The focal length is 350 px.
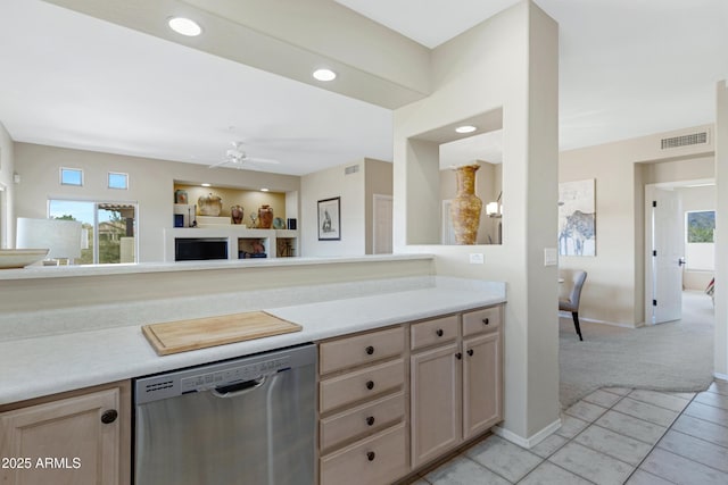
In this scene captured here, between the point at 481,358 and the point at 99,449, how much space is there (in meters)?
1.88

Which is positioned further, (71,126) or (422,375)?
(71,126)

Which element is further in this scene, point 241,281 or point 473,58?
point 473,58

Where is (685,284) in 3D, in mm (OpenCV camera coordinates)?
(7904, 1035, 8656)

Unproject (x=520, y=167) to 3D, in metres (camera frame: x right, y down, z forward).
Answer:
(0.98, -0.47, 2.21)

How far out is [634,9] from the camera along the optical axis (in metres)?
2.33

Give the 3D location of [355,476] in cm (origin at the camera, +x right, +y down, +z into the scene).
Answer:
(-4, 107, 161)

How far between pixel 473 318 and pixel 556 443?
3.26 ft

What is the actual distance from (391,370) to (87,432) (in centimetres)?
119

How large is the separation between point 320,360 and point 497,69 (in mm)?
2151

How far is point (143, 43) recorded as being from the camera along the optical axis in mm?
2715

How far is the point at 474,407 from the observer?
6.91ft

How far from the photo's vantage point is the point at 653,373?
3.36 metres

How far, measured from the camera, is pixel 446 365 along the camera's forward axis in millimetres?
1969

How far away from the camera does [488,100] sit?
2396 mm

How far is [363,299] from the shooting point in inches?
90.7

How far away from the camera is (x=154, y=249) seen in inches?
254

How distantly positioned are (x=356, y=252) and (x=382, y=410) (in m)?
5.31

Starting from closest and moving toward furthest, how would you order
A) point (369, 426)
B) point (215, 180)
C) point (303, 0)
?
point (369, 426) → point (303, 0) → point (215, 180)

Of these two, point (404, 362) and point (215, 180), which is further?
point (215, 180)

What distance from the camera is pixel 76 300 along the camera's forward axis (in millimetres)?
1532

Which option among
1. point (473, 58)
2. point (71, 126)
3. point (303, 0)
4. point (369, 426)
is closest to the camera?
point (369, 426)

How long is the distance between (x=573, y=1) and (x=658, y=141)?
3852 mm
